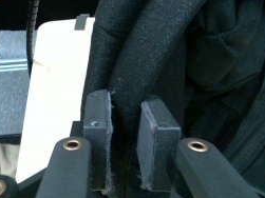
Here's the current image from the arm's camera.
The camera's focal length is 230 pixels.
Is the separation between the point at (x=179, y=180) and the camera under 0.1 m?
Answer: Yes.
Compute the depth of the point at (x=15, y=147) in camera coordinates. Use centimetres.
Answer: About 39.8 cm.
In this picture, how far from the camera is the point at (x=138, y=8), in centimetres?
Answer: About 9.1 cm.
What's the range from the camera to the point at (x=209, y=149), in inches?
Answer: About 2.8 in.
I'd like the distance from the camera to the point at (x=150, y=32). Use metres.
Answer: About 0.087 m.
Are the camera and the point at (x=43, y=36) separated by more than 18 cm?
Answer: Yes.
